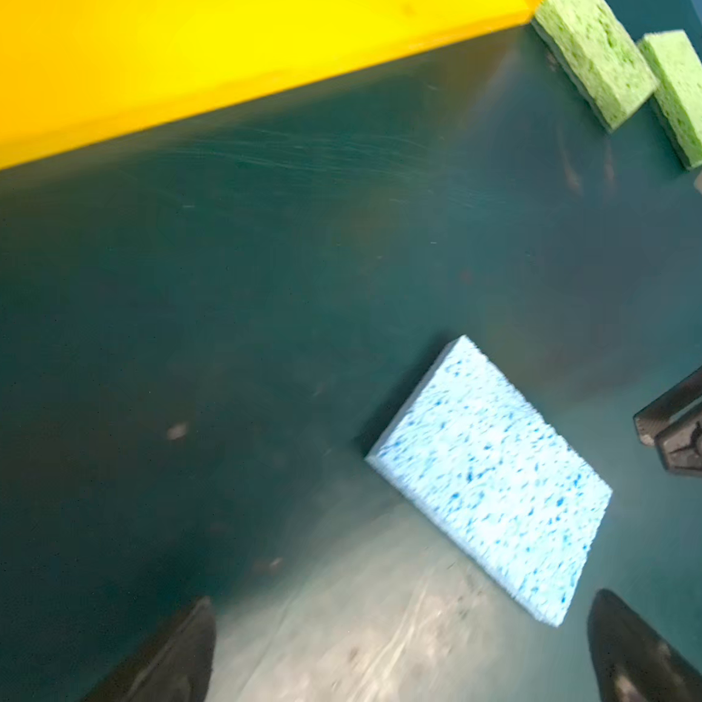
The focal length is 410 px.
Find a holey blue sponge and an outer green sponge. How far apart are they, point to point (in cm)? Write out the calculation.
Holey blue sponge: pixel (479, 463), depth ~ 19.5 cm
Outer green sponge: pixel (693, 112), depth ~ 35.1 cm
Offset across the image ~ 33.0 cm
Depth offset = 35.1 - 19.5 = 15.6 cm
Total distance = sqrt(offset across the image**2 + depth offset**2) = sqrt(33.0**2 + 15.6**2) = 36.5 cm
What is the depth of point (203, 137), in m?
0.19
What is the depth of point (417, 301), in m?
0.22
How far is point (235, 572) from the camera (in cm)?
15.9
